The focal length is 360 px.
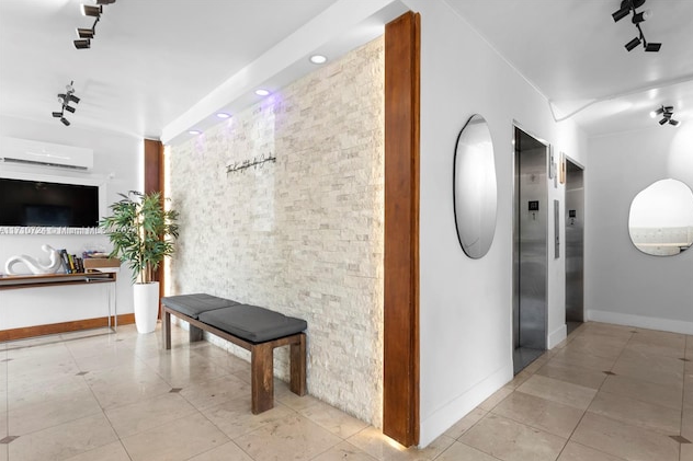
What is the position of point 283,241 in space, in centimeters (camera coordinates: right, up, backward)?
(-61, -11, -351)

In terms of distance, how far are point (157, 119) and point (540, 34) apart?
483 centimetres

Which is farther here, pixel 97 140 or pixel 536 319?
pixel 97 140

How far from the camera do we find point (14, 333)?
4875 millimetres

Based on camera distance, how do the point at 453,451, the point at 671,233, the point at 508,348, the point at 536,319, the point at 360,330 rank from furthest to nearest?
the point at 671,233 → the point at 536,319 → the point at 508,348 → the point at 360,330 → the point at 453,451

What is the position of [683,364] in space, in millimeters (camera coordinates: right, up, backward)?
(3605, -1430, -3839)

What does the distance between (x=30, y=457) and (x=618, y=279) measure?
280 inches

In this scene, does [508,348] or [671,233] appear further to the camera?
[671,233]

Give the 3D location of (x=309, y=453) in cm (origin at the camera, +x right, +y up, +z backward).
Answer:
(-23, -141, -226)

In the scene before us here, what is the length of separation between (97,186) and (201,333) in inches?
112

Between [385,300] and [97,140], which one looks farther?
[97,140]

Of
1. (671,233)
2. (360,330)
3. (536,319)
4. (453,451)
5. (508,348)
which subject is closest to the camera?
(453,451)

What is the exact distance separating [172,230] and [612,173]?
6916 millimetres

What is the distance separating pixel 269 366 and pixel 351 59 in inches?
98.2

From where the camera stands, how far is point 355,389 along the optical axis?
2719 mm

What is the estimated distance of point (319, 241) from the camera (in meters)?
3.07

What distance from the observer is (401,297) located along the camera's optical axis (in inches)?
91.9

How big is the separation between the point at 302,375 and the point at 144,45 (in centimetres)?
325

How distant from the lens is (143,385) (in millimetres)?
3322

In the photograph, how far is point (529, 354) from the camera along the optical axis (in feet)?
13.6

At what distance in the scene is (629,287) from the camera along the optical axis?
18.1 ft

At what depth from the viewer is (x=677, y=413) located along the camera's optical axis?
9.13ft

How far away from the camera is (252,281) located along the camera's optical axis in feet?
13.0
